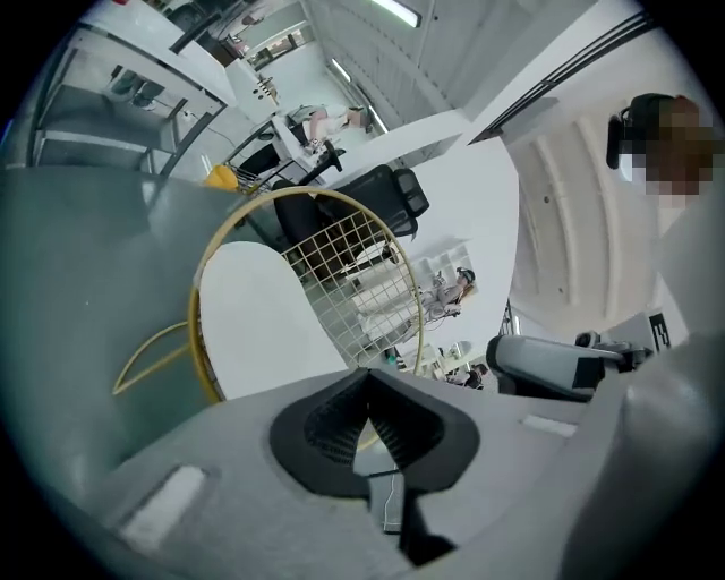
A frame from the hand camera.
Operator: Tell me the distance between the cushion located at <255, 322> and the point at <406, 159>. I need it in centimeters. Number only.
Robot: 550.4
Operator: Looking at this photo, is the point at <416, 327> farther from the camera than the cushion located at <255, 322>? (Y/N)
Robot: Y
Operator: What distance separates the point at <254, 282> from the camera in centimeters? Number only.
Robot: 24.3
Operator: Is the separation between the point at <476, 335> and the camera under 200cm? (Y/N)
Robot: N
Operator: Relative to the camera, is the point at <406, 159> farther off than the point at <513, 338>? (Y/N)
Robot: Y
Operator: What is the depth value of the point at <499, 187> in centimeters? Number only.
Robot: 230.5
